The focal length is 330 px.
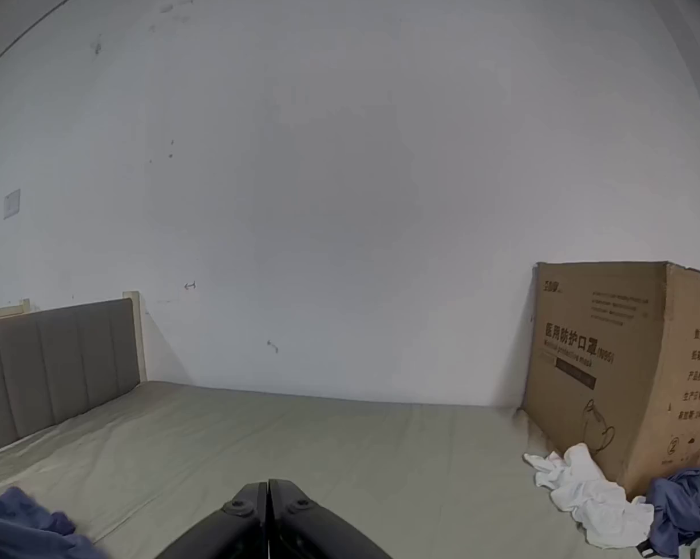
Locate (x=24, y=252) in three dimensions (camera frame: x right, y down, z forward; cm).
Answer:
(-180.5, -27.3, 121.4)

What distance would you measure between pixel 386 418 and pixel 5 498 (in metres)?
0.990

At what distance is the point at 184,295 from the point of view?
1135 millimetres

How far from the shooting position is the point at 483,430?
0.840m

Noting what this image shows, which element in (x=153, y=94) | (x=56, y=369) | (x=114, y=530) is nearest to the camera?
(x=114, y=530)

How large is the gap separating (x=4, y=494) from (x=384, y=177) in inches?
52.24

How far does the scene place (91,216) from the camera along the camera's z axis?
117.0 cm

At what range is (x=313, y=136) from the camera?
1.090 m

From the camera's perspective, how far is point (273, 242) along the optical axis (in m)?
1.107

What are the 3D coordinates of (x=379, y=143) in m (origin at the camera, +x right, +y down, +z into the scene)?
(0.115, -0.465, 1.073)

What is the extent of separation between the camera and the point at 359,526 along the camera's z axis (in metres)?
0.440

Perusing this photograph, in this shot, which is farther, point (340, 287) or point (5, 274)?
point (5, 274)

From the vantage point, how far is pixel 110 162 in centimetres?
116.0

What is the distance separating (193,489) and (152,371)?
85.9 cm

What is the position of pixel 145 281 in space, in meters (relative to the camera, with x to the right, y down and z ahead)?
(-0.825, -0.020, 1.150)

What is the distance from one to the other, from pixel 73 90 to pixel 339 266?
1.784 metres

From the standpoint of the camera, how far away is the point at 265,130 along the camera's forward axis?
1.103 metres

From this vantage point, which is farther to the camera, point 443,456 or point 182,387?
point 182,387

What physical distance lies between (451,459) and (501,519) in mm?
230

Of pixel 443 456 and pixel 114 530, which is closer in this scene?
pixel 114 530

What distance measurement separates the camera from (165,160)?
113.7 cm

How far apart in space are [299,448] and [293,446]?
0.057 ft

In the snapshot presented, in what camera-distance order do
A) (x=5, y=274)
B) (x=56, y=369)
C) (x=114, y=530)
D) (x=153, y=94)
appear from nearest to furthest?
(x=114, y=530)
(x=56, y=369)
(x=153, y=94)
(x=5, y=274)
